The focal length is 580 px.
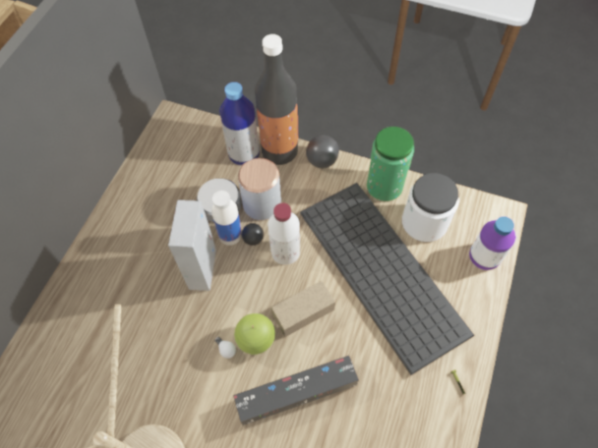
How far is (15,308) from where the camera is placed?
0.984m

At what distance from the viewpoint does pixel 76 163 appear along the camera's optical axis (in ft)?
3.349

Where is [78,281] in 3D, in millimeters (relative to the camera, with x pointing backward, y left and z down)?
(-1054, 408, 106)

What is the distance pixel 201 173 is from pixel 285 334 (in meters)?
0.384

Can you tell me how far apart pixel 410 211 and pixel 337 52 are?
1.581 meters

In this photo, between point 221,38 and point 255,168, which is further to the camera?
point 221,38

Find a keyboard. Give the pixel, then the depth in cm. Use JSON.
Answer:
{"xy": [387, 278], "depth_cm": 103.2}

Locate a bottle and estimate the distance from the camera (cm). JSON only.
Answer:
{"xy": [226, 218], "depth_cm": 100.1}

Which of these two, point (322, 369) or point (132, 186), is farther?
point (132, 186)

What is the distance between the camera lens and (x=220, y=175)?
1.162 m

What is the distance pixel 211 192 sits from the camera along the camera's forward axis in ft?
3.616

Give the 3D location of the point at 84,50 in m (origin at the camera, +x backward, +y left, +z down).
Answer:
(-0.939, 0.359, -0.290)

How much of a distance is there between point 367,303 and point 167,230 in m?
0.403

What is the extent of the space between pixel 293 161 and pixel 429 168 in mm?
1098

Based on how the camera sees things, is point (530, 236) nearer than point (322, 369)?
No

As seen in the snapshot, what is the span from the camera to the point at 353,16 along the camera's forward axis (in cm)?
254.7

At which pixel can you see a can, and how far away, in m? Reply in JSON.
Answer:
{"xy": [259, 188], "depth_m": 1.017}

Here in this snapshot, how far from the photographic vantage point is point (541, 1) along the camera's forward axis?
2.571 m

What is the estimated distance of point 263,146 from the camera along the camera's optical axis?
1.145 metres

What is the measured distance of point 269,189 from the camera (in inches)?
40.14
